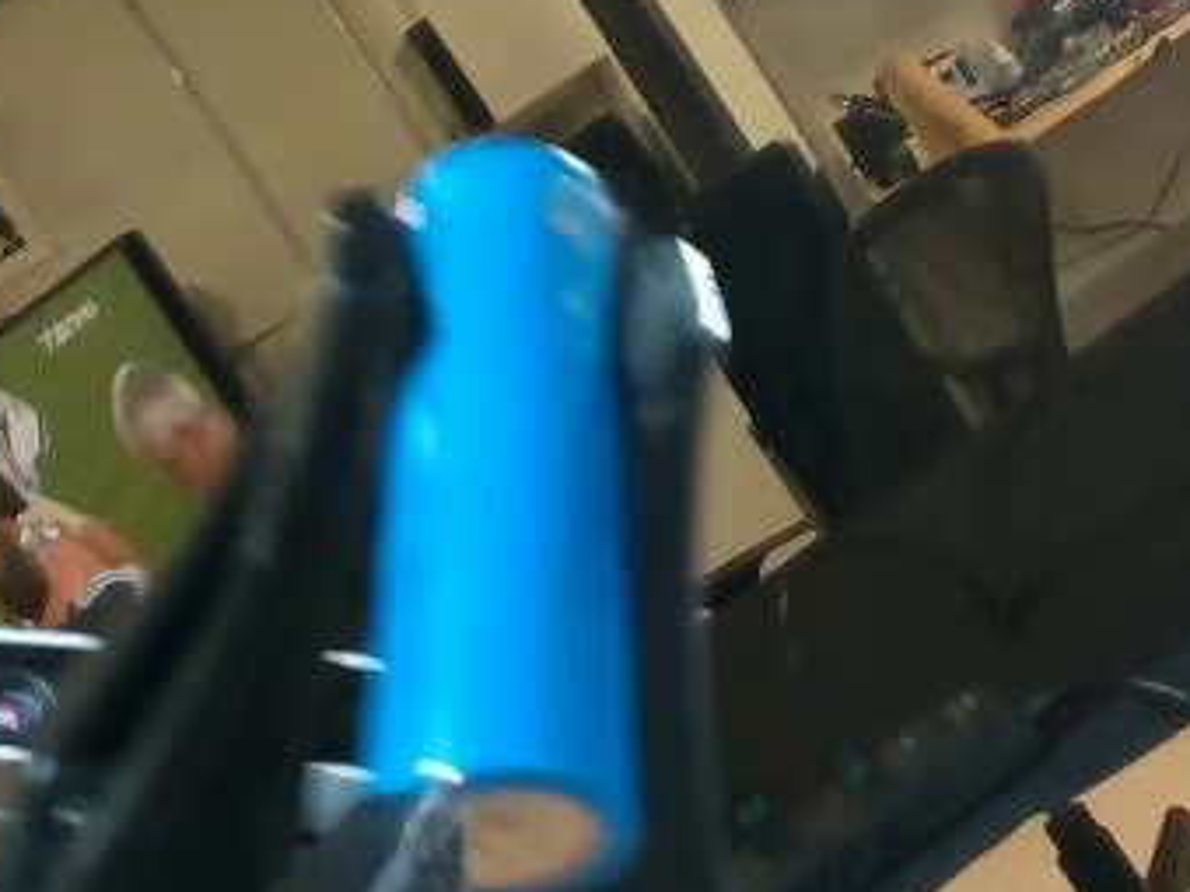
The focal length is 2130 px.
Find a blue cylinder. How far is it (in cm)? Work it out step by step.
Position in the image: (502, 701)
Edge pixels: (382, 523), (624, 515)
Span in the image = √((624 − 382)² + (523 − 515)²) = 242 px
True span ≈ 1.8 cm
Distance from the camera = focal length × true span / span in the image = 2130 × 1.8 / 242 = 15.8 cm
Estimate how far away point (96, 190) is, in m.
5.89
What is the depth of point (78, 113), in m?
5.89
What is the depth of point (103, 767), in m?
0.20
